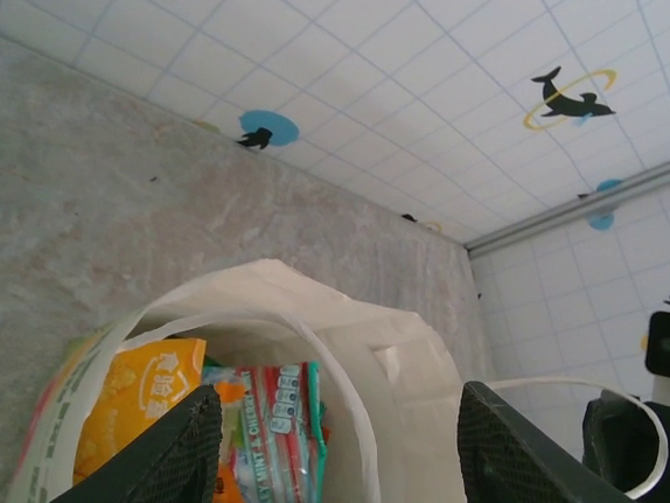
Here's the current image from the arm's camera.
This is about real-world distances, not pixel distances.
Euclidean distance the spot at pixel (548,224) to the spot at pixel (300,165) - 0.566 metres.
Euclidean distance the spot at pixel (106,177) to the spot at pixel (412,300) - 0.516 metres.
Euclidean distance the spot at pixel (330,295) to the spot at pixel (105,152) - 0.341 metres.
